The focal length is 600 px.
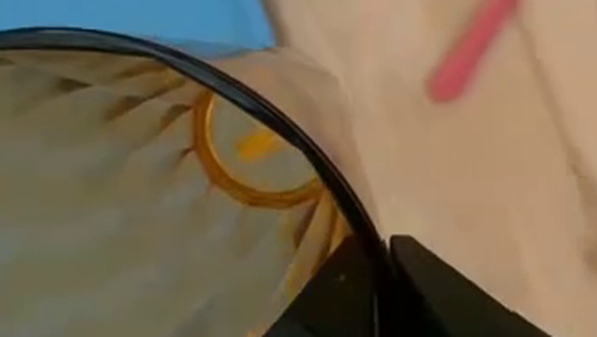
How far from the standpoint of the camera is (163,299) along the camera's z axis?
0.153 m

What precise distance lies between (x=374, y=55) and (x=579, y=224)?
0.168 m

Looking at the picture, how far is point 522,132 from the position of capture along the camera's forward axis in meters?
0.364

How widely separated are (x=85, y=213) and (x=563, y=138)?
30.1 centimetres

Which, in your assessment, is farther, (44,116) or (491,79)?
(491,79)

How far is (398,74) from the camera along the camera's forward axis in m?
0.383

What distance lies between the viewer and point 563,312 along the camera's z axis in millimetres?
368

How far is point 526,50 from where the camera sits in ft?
1.175

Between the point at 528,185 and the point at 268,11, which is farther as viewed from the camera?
the point at 268,11

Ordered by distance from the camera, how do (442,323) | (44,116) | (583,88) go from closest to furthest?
(442,323)
(44,116)
(583,88)

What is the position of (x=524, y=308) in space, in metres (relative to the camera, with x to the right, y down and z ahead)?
(0.146, 0.091, 0.376)

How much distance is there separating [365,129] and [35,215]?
0.272 metres

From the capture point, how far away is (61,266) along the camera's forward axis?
0.491 feet

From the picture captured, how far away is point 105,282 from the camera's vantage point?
15.2 cm

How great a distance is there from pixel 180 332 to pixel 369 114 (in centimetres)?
26.4

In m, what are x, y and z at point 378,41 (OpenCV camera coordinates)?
(0.052, -0.083, 0.385)

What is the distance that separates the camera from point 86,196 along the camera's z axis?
150 millimetres

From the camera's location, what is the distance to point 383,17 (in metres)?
0.382

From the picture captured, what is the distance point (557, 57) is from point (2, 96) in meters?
0.319

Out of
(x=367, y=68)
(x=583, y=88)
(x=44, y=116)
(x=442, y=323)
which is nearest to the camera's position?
(x=442, y=323)

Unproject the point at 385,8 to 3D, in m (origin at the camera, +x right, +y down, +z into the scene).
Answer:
(0.057, -0.104, 0.381)

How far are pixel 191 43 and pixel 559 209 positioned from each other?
0.268m
